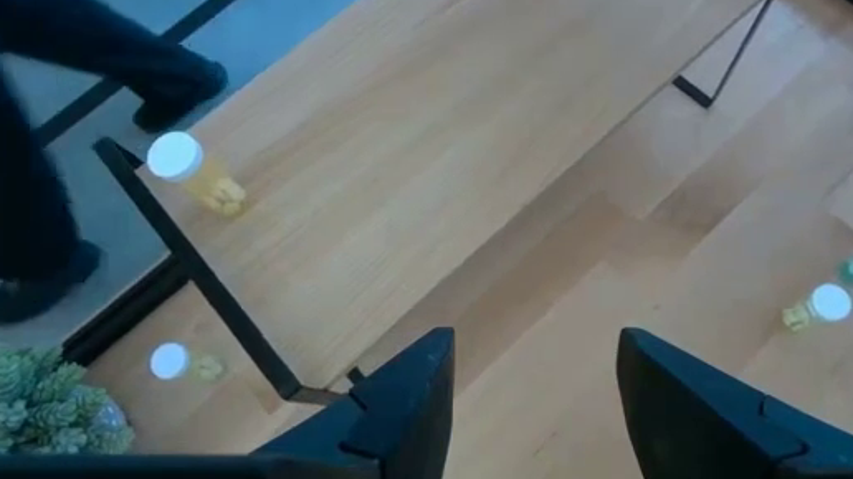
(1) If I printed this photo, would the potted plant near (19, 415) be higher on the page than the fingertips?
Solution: no
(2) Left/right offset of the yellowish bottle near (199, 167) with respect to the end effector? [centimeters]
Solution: 16.1 cm to the left
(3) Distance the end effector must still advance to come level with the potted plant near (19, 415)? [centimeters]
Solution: 18.3 cm
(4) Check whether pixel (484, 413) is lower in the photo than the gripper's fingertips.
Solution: yes
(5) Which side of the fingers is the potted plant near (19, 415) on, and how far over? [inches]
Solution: 11.9 in to the left
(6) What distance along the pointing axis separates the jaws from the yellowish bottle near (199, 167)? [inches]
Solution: 7.3 in
